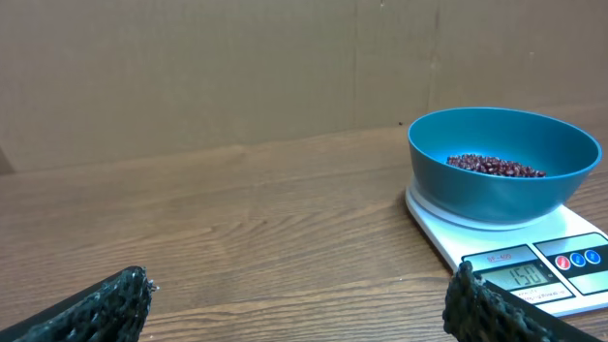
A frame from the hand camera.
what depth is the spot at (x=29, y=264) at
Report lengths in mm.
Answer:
370 mm
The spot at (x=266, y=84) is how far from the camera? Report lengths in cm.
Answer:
57.2 cm
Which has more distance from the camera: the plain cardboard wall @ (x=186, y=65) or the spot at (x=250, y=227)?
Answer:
The plain cardboard wall @ (x=186, y=65)
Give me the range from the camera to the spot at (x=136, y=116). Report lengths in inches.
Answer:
22.6 in
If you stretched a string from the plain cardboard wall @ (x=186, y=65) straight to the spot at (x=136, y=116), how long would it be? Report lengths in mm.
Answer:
137 mm
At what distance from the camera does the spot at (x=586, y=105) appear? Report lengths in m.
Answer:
0.632 m
